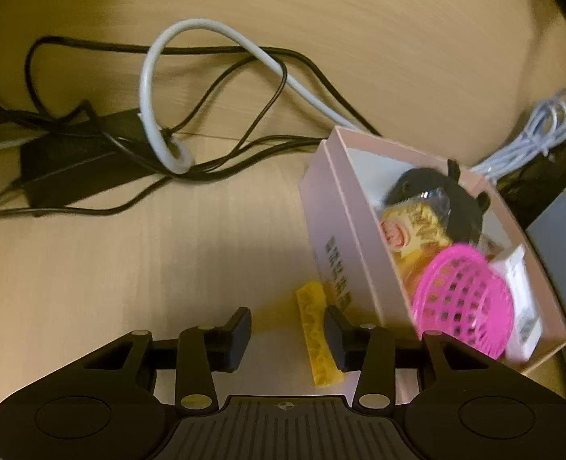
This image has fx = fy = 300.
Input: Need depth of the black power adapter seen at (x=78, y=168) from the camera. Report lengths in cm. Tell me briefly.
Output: About 16.1 cm from the camera.
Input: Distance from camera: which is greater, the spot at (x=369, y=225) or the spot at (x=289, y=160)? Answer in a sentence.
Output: The spot at (x=289, y=160) is the more distant one.
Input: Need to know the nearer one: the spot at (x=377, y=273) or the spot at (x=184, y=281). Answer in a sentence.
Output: The spot at (x=377, y=273) sits closer.
